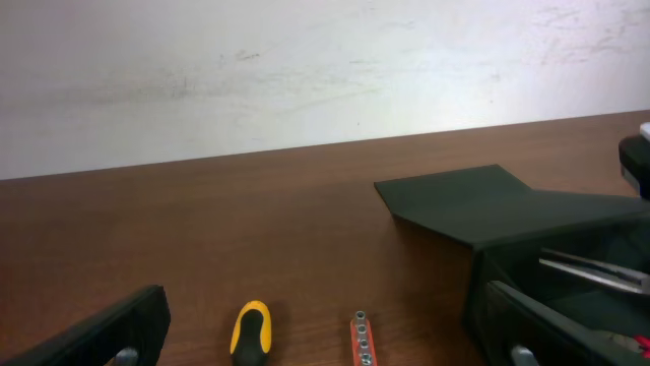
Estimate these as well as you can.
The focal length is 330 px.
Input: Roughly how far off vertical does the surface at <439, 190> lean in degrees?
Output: 90 deg.
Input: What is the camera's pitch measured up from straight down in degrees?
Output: 60 deg.
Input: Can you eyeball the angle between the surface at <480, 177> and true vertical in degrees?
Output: 90 deg.
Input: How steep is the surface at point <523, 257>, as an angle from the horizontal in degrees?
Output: 84 deg.
